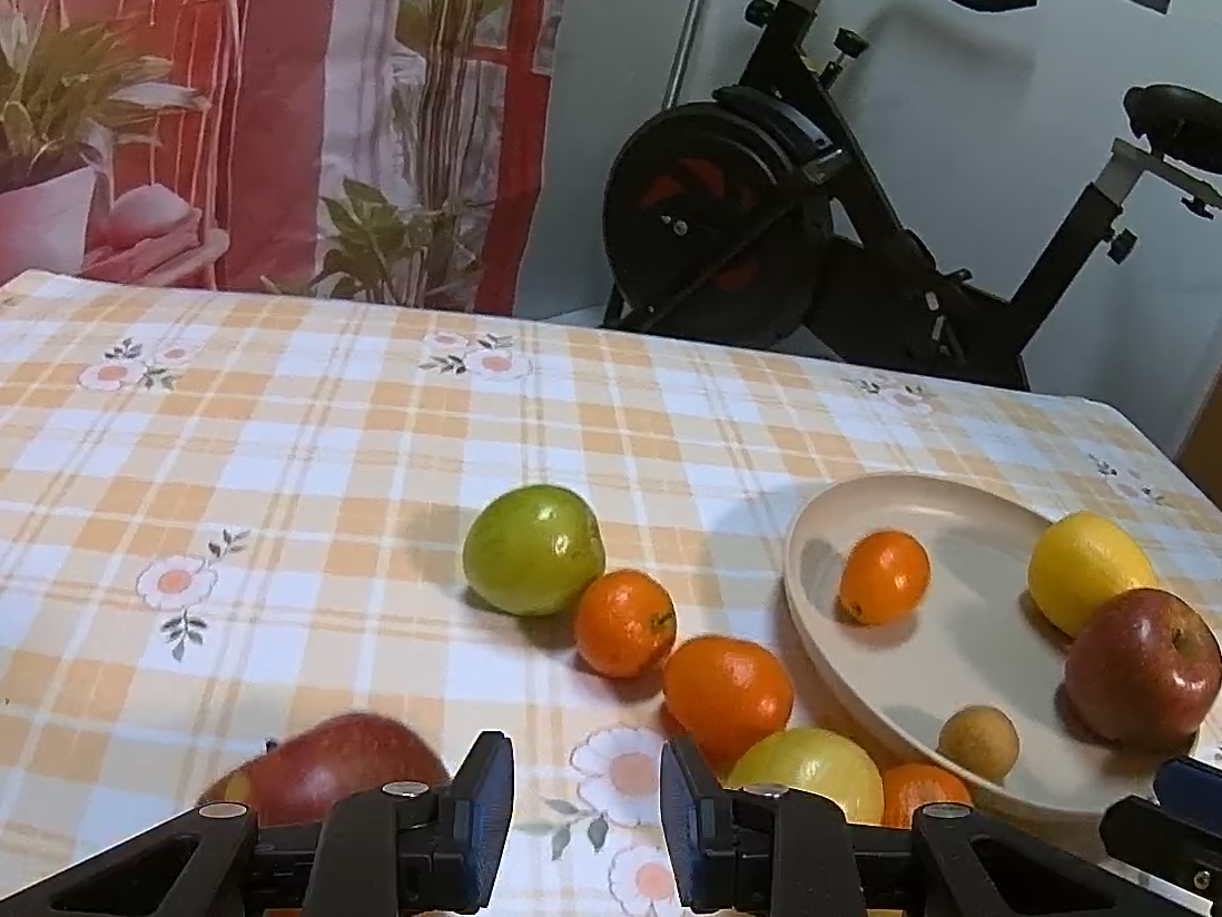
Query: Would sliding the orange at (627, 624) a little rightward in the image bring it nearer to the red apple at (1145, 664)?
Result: Yes
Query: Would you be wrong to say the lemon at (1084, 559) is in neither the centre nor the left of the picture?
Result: No
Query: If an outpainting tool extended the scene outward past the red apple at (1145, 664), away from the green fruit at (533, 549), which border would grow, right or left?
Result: Right
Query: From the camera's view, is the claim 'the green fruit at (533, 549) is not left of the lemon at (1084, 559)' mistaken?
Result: Yes
